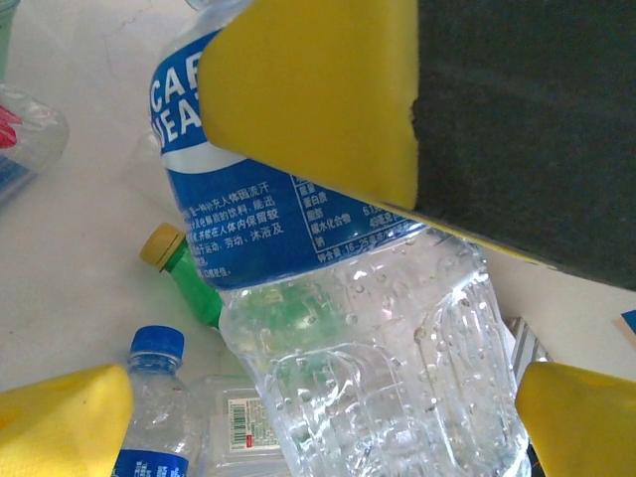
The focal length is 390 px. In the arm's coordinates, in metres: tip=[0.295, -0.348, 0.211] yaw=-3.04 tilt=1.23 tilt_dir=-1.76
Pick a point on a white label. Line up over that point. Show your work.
White label: at (250, 427)
Spot straight below the gripper: (139, 461)
Offset right in the picture ≈ 0.054 m
Offset up in the picture ≈ 0.022 m
Picture right, in the arm's axes = (cos(yaw), sin(yaw)) = (cos(-3.04), sin(-3.04)) = (-0.995, -0.101)
Picture up, in the arm's axes = (-sin(yaw), cos(yaw)) = (0.101, -0.995)
Move = offset right × picture right + offset up × picture up = 0.054 × (-0.995, -0.101) + 0.022 × (0.101, -0.995) = (-0.052, -0.027) m
New position = tip + move = (0.295, -0.348) + (-0.052, -0.027) = (0.243, -0.375) m
Distance to move = √((-0.052)² + (-0.027)²) = 0.059 m
Lined up to begin with (within 0.02 m)? 0.059 ≥ 0.02, so no
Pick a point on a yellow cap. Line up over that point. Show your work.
Yellow cap: at (166, 238)
Spot straight below the gripper: (139, 461)
Offset right in the picture ≈ -0.015 m, after correcting for the viewing angle (in raw pixels, the point is right of the landing spot)
Offset up in the picture ≈ 0.128 m
Picture right, in the arm's axes = (cos(yaw), sin(yaw)) = (cos(-3.04), sin(-3.04)) = (-0.995, -0.101)
Picture up, in the arm's axes = (-sin(yaw), cos(yaw)) = (0.101, -0.995)
Move = offset right × picture right + offset up × picture up = -0.015 × (-0.995, -0.101) + 0.128 × (0.101, -0.995) = (0.028, -0.126) m
New position = tip + move = (0.295, -0.348) + (0.028, -0.126) = (0.323, -0.474) m
Distance to move = √(0.028² + (-0.126)²) = 0.129 m
Lined up to begin with (within 0.02 m)? 0.129 ≥ 0.02, so no
